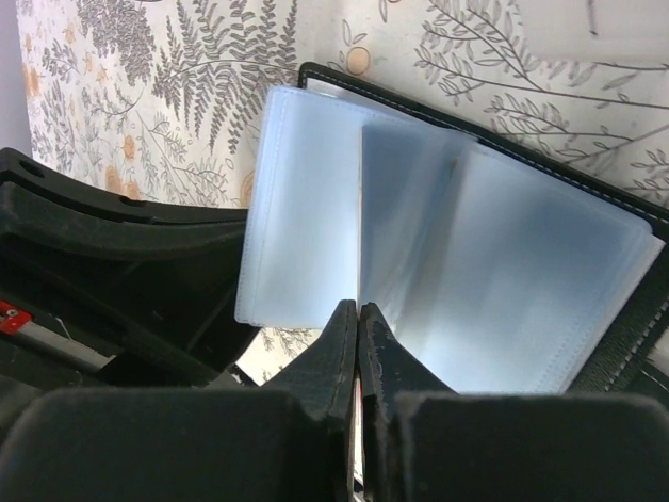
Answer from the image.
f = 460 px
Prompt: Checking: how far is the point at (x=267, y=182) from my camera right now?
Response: around 16.9 cm

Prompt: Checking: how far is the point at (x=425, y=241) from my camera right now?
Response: around 17.0 cm

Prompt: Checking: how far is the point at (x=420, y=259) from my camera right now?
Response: around 17.3 cm

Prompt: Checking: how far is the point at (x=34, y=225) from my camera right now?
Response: around 12.6 cm

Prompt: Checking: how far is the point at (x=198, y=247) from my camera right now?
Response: around 16.4 cm

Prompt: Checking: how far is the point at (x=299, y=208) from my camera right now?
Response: around 17.4 cm

